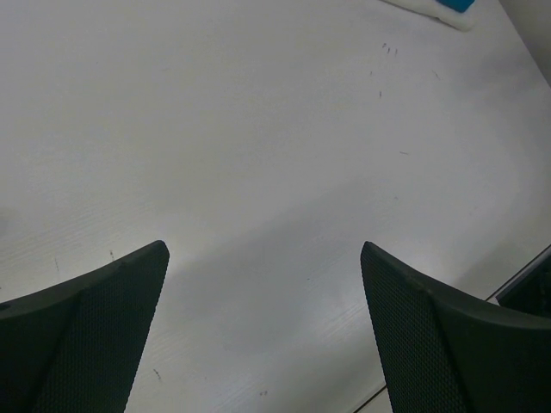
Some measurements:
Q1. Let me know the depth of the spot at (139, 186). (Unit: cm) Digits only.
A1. 38.6

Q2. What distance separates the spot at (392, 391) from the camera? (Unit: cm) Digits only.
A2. 10.8

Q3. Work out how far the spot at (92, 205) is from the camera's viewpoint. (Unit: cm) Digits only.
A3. 36.9

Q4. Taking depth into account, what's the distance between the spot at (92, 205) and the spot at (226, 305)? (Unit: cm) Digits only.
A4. 18.6

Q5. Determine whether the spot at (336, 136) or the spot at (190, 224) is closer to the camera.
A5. spot at (190, 224)

